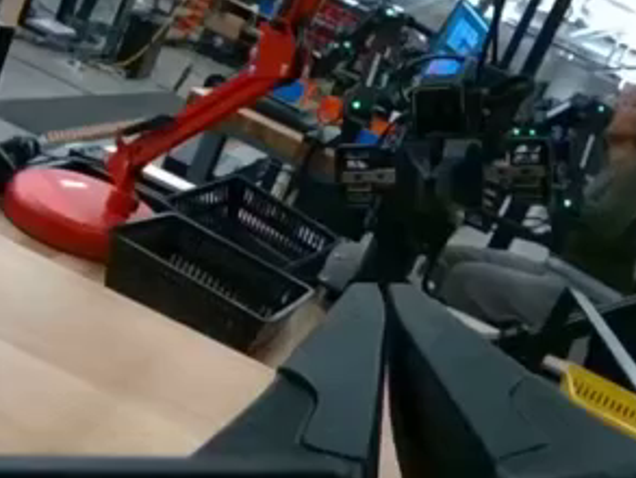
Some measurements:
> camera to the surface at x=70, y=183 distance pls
69.4 centimeters
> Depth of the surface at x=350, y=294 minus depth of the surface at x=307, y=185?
-181.7 centimeters
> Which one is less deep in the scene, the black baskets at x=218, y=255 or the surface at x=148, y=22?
The black baskets at x=218, y=255
